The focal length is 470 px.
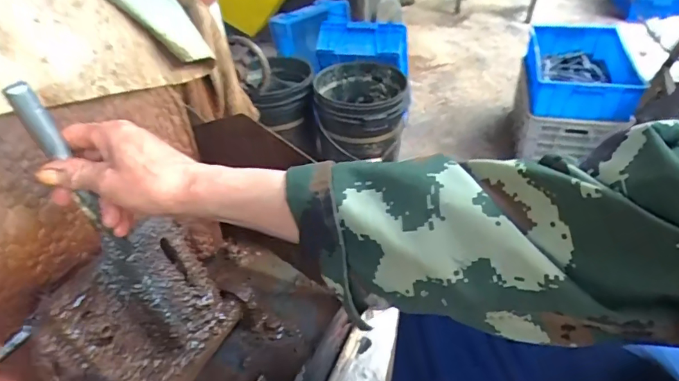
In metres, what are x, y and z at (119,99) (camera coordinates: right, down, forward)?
(-0.240, -0.099, 0.508)

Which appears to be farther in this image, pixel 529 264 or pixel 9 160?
pixel 9 160

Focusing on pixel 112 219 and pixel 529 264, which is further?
pixel 112 219

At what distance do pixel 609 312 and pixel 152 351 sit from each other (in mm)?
429

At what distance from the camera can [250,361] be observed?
0.578 metres

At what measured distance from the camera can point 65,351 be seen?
43.6cm

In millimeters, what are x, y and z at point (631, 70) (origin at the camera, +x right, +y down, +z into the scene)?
(1172, -485, 1940)

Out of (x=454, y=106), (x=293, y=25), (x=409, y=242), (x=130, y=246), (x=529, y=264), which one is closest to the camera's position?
(x=529, y=264)

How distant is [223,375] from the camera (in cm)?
56.0

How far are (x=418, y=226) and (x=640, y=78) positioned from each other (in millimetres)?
2059

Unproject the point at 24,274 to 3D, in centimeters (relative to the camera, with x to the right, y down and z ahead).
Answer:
(-29.1, 7.7, 42.5)

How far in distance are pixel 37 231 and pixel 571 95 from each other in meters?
1.706

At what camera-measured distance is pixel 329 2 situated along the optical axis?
6.370 ft

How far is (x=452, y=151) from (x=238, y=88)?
5.314 ft

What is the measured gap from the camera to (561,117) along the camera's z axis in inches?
68.70

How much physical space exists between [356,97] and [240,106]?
108.6 centimetres

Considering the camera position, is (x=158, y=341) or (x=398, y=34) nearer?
(x=158, y=341)

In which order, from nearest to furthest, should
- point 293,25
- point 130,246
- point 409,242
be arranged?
point 409,242, point 130,246, point 293,25

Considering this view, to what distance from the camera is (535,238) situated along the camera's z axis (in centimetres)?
28.1

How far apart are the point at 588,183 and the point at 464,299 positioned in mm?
100

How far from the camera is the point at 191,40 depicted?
0.651m

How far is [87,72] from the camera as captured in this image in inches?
18.92

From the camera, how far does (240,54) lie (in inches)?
35.83
